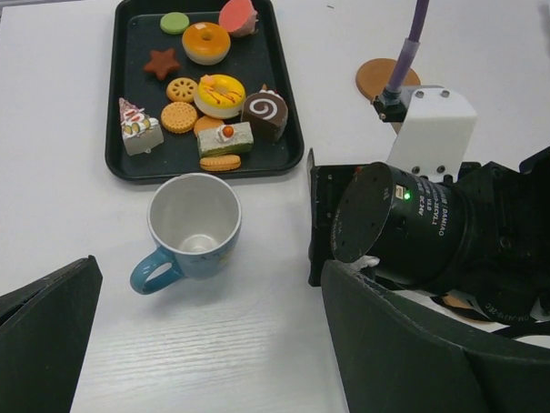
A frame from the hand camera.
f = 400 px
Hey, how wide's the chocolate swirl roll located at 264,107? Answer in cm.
5.5 centimeters

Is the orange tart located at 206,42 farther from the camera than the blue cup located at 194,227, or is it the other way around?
The orange tart

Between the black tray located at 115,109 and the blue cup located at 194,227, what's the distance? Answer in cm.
20.4 centimeters

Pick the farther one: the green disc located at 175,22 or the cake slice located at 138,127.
The green disc

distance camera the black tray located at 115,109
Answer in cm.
50.6 centimeters

